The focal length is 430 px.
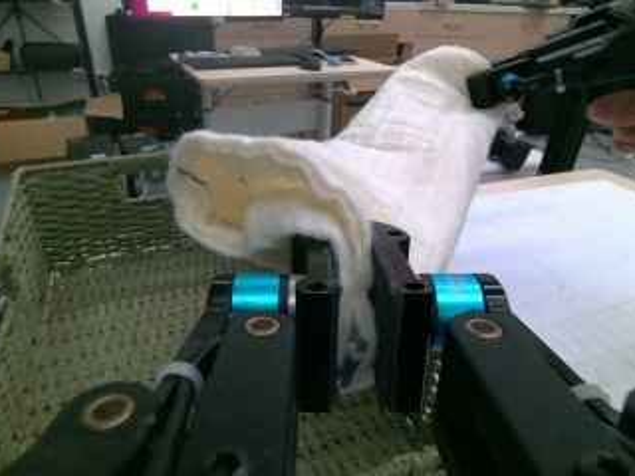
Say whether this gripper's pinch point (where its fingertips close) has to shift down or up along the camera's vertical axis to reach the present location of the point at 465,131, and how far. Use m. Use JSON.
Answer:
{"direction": "up", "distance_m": 0.071}

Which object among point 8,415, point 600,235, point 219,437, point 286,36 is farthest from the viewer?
point 286,36

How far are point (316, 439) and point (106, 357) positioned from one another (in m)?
0.18

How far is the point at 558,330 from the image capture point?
412 mm

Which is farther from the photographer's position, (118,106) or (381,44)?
(381,44)

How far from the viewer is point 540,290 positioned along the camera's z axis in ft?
1.53

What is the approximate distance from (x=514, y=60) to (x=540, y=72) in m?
0.02

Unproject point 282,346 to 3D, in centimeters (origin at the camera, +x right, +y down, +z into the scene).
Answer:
(-0.5, 1.6, 6.5)

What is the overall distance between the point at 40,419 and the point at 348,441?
0.699ft

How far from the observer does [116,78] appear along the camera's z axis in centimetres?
249.5

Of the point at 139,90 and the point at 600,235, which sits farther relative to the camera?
the point at 139,90

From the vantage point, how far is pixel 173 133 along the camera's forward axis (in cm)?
272.3

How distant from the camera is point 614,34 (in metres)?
0.26

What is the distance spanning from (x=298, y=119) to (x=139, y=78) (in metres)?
1.11

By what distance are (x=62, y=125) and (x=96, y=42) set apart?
723 millimetres

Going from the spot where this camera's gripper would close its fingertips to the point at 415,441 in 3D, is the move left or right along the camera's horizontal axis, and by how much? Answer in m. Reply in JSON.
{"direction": "right", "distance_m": 0.060}

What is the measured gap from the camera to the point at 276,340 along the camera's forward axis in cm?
6.7

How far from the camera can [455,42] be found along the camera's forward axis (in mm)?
2939

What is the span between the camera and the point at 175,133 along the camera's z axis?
2.73 meters

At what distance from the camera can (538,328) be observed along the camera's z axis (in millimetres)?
413

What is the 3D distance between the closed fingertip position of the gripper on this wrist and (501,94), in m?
0.24

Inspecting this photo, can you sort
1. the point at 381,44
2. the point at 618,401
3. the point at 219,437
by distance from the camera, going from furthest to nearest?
the point at 381,44, the point at 618,401, the point at 219,437

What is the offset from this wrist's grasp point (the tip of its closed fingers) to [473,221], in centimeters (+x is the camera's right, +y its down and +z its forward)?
(20.8, -3.1, 48.6)

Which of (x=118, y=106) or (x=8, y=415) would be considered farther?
(x=118, y=106)

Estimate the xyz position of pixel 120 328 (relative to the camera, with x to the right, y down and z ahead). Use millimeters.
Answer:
(-175, 80, 374)

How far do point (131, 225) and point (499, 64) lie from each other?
377 mm

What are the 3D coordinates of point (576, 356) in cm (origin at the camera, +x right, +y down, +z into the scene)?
(22.8, 10.4, 38.4)
